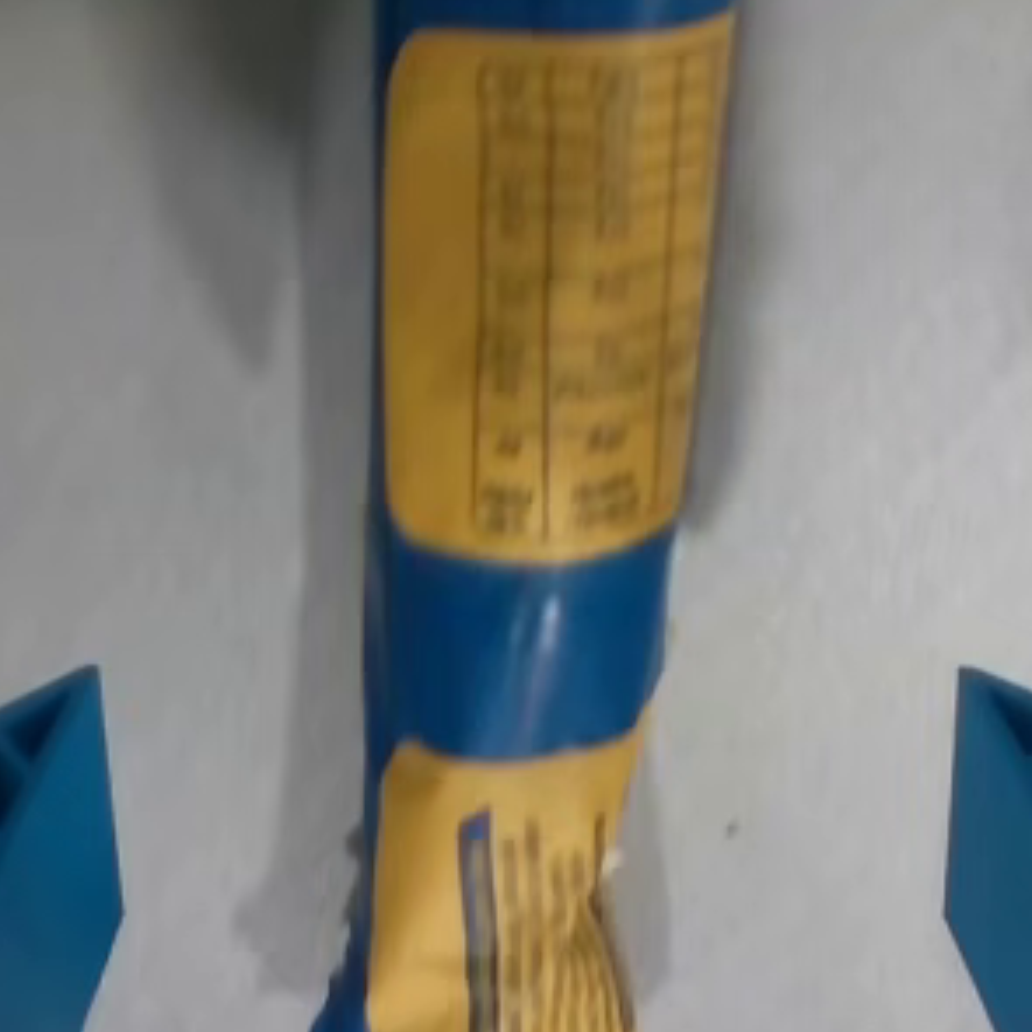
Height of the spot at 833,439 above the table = 0.000 meters
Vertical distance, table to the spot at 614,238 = 0.036 meters
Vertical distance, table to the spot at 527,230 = 0.036 meters
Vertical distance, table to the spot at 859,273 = 0.000 meters
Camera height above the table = 0.230 meters
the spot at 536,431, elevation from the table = 0.036 meters
